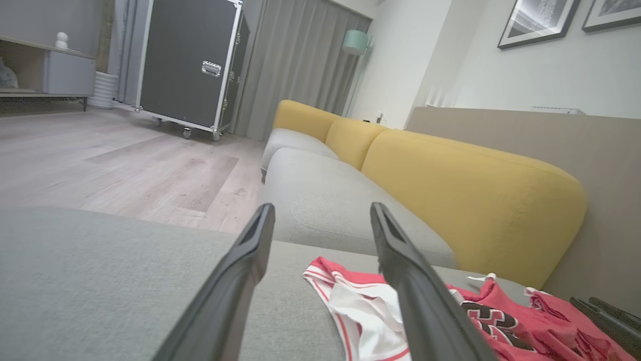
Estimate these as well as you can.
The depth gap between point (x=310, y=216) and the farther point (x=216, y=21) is 1.42m.
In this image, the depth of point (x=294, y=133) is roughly 2.43m.
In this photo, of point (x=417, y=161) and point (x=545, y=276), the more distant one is point (x=417, y=161).
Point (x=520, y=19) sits 1.40m from the camera.
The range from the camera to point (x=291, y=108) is 2.69m.
